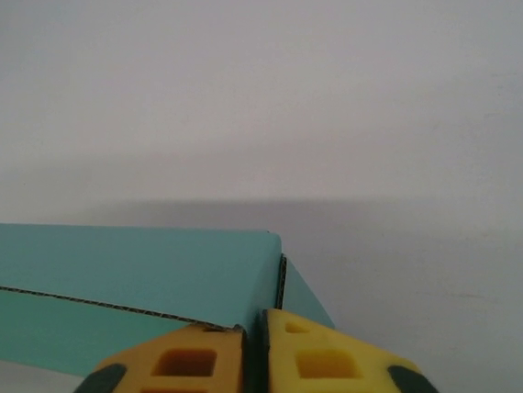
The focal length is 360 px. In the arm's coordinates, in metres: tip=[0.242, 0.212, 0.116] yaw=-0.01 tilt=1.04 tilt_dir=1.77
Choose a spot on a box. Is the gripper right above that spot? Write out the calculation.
Box: pixel (144, 264)
Spot straight below the gripper: (259, 332)
Gap right in the image: about -0.034 m
Gap up in the image: about 0.020 m
Image right, in the arm's axes = (cos(yaw), sin(yaw)) = (cos(-0.01), sin(-0.01)) = (1.000, -0.010)
Image up, in the arm's axes = (-sin(yaw), cos(yaw)) = (0.010, 1.000)
Move = gap right * image right + gap up * image up = -0.034 * (1.000, -0.010) + 0.020 * (0.010, 1.000) = (-0.034, 0.020) m
Goal = tip + move = (0.242, 0.212) + (-0.034, 0.020) = (0.208, 0.232) m
Length of the move = sqrt((-0.034)^2 + 0.020^2) = 0.039 m
Lined up (within 0.02 m)? 0.039 >= 0.02, so no
